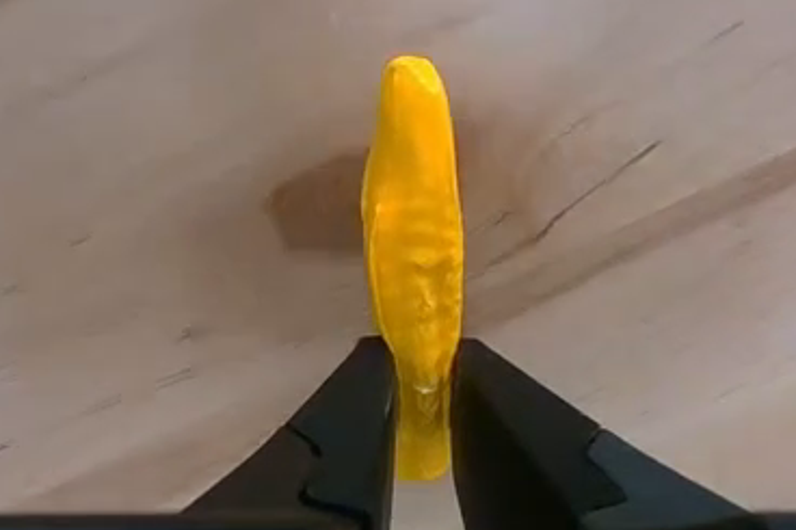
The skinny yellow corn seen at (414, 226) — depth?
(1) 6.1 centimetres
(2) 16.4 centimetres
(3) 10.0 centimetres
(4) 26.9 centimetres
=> 3
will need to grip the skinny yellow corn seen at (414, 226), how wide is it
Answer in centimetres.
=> 1.4 centimetres
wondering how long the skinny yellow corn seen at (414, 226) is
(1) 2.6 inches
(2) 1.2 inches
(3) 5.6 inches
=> 1
